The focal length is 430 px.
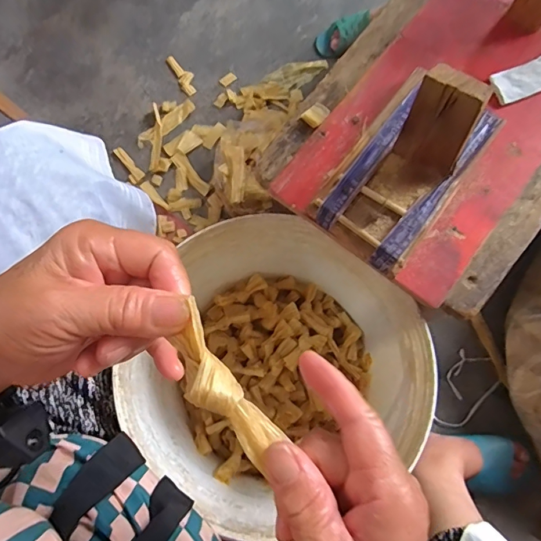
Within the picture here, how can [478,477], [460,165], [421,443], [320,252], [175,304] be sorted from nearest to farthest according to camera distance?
1. [175,304]
2. [460,165]
3. [421,443]
4. [320,252]
5. [478,477]

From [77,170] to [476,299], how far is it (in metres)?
0.396

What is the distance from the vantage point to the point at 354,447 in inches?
7.75

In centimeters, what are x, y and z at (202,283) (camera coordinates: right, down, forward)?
(-8.9, 1.7, 56.5)

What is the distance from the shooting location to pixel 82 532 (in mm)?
285

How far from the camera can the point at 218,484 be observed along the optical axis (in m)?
0.480

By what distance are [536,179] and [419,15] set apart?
0.185 metres

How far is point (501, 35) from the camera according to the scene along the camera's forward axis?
15.61 inches

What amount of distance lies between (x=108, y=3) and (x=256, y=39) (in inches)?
14.00

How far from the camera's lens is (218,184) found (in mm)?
792

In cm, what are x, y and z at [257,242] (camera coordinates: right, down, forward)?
(-1.5, -3.2, 50.5)

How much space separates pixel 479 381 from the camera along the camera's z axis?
75.0 cm

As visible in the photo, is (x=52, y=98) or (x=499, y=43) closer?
(x=499, y=43)

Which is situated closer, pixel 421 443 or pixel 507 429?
pixel 421 443

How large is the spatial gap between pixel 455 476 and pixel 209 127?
74.1 cm

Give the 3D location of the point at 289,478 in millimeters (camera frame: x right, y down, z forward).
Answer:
(9, 93, 193)

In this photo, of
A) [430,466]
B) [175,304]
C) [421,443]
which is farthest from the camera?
[430,466]

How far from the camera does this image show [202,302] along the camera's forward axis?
60.4 centimetres

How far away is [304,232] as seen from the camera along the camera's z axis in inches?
18.23

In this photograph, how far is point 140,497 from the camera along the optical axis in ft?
1.040

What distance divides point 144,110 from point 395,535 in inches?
35.78

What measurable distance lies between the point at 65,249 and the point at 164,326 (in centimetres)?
5.9

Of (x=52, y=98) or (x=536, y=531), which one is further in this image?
(x=52, y=98)
